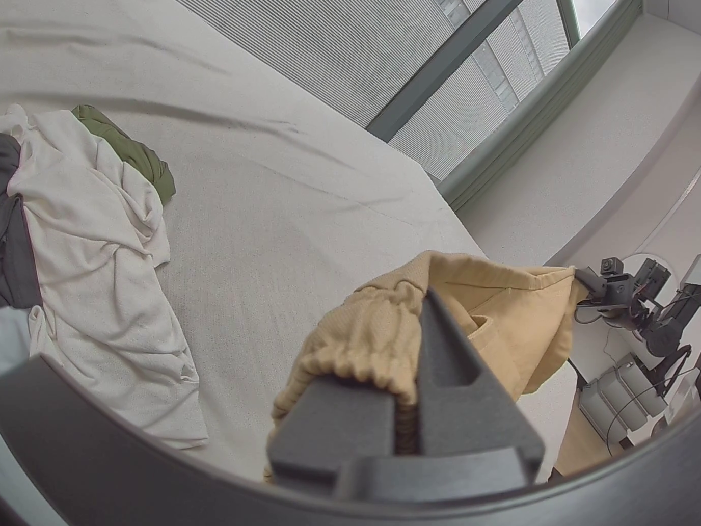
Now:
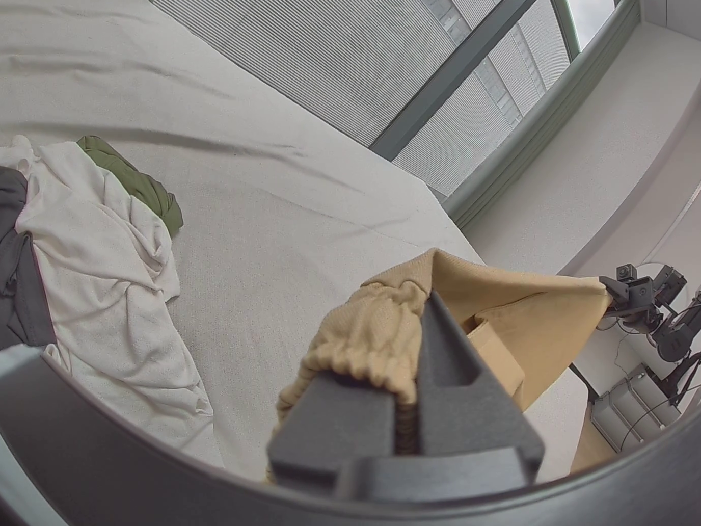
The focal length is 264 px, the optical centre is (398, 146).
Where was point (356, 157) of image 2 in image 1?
[352, 137]
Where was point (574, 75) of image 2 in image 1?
[573, 63]
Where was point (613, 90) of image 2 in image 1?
[612, 81]
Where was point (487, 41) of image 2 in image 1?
[485, 25]
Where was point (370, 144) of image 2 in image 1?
[367, 125]
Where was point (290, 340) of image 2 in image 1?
[280, 310]
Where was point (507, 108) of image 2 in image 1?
[505, 94]
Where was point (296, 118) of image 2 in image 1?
[292, 96]
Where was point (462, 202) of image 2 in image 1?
[457, 185]
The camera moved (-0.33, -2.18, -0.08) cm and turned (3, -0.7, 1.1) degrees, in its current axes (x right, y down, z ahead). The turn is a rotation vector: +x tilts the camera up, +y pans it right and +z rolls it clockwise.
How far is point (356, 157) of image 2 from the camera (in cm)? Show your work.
Match in image 1: (352, 137)
Lens distortion: small
Corrected for the turn = (352, 137) rotated by (-3, 0.7, -1.1) degrees = (355, 152)
Parallax in y = 152 - 157 = -5 px, too small to triangulate
Depth by eye ~ 109.3 cm
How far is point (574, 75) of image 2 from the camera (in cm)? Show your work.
Match in image 1: (573, 63)
Lens distortion: too large to triangulate
Depth by eye ~ 177.8 cm
